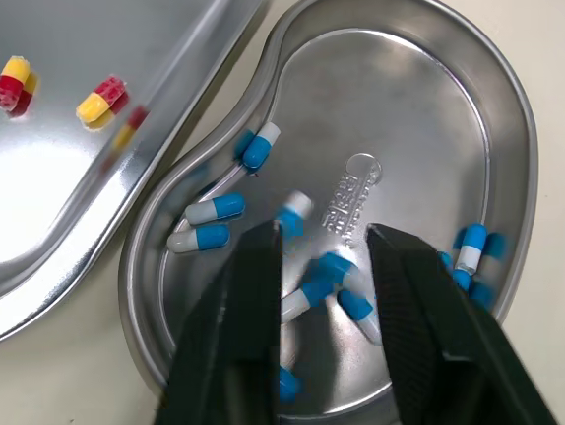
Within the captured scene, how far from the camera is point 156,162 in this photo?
12.2 cm

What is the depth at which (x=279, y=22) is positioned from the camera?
0.465 feet

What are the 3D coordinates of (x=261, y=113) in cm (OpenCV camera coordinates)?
(-0.8, -3.6, 14.0)

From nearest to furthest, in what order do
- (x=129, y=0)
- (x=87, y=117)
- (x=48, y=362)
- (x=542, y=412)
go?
(x=542, y=412) → (x=48, y=362) → (x=87, y=117) → (x=129, y=0)

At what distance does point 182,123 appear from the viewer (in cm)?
12.7

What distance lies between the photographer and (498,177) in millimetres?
152

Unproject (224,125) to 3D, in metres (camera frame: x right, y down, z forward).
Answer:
(-0.019, -0.028, 0.126)

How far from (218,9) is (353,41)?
6.3 cm

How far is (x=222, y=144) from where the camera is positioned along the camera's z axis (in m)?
0.125

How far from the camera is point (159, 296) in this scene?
0.408ft

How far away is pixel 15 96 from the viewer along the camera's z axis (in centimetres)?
14.2

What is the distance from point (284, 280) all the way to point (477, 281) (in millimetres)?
71

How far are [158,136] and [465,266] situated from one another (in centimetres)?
11.9

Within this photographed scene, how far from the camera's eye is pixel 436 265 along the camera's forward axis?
0.075m

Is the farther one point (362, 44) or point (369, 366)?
point (362, 44)

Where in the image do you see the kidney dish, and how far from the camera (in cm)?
(492, 136), 15.9 cm

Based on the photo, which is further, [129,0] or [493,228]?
[129,0]
